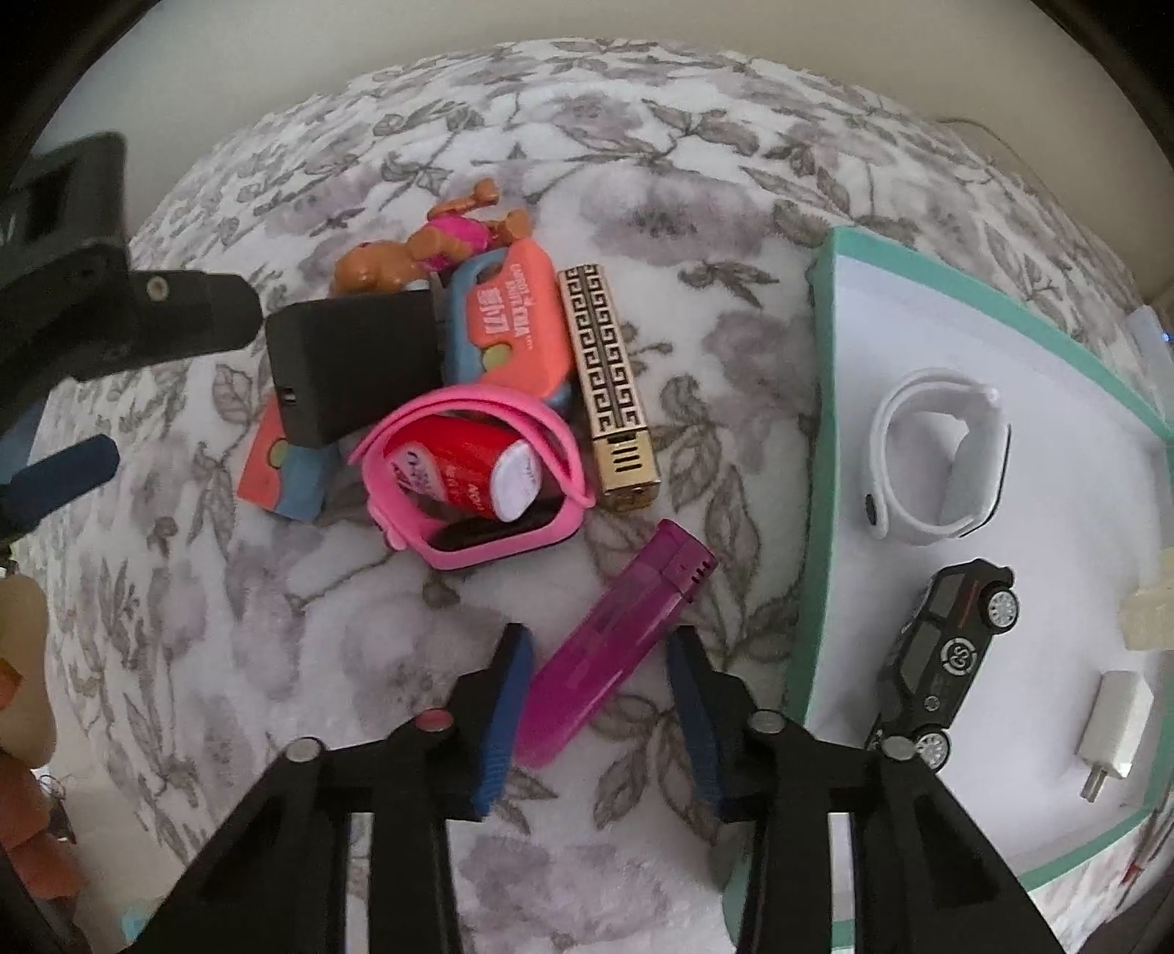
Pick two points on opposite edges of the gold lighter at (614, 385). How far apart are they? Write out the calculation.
Physical size ≈ 1.5 cm
Endpoints: (582, 392), (634, 381)
Apparent size = √((634 − 582)² + (392 − 381)²) = 53 px
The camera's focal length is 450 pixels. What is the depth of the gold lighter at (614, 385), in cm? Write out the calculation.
Depth = focal length × physical size / apparent size = 450 × 1.5 / 53 = 12.7 cm
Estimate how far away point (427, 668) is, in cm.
13.2
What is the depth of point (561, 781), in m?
0.121
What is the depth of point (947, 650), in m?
0.089
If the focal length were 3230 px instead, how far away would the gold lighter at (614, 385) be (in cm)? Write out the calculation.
Depth = focal length × physical size / apparent size = 3230 × 1.5 / 53 = 91.4 cm
